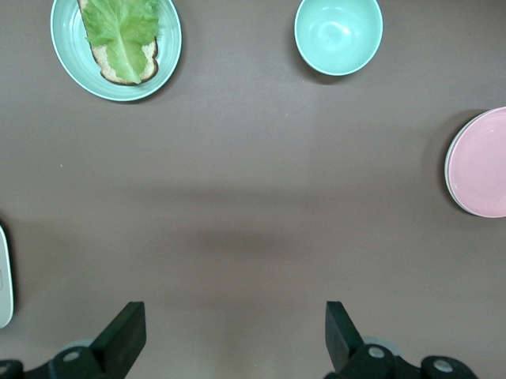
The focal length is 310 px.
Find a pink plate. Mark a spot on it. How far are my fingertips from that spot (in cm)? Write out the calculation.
Where the fingertips would meet: at (236, 308), depth ≈ 16.4 cm
Pink plate: at (482, 163), depth ≈ 55.2 cm
Forward = object depth − fingertip depth = 55.2 − 16.4 = 38.8 cm
Right of the fingertips ≈ 42.4 cm
Down from the fingertips ≈ -11.7 cm
Straight-line distance = √(forward² + right² + down²) = √(38.8² + 42.4² + (-11.7)²) = 58.7 cm
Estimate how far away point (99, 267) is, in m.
0.573
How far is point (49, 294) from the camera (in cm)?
58.1
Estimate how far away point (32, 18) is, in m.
0.484
